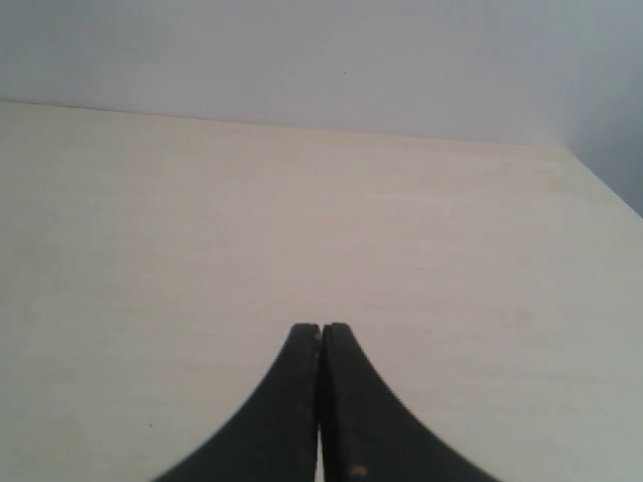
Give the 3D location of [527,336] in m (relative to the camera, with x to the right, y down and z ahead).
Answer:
(0.156, 0.073, 0.384)

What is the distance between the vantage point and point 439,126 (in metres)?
0.671

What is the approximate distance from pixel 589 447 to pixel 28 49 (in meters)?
0.675

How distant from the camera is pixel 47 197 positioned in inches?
18.30

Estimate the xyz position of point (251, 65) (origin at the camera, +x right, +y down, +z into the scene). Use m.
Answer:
(-0.086, -0.216, 0.606)

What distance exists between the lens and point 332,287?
0.404 m

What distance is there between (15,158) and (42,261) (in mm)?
188

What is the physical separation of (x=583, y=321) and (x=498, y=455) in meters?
0.162

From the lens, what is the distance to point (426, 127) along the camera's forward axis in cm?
67.1

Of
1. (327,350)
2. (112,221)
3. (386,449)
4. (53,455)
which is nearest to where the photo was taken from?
(386,449)

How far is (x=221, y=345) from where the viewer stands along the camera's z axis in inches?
13.53

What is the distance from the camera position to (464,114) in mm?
661

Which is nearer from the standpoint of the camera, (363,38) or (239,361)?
(239,361)

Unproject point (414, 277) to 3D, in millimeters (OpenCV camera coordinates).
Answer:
(79, 31, 427)

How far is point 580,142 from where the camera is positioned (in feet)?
2.291

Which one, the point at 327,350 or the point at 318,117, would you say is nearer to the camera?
the point at 327,350

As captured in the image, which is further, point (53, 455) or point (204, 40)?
point (204, 40)

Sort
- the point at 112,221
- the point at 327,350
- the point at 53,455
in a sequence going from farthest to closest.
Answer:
1. the point at 112,221
2. the point at 53,455
3. the point at 327,350

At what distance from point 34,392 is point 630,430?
1.206 feet

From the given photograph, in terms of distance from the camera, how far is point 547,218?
539mm

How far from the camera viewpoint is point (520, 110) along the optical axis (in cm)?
66.2

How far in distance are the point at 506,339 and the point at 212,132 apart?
0.421 m

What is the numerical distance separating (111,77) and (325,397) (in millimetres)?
617
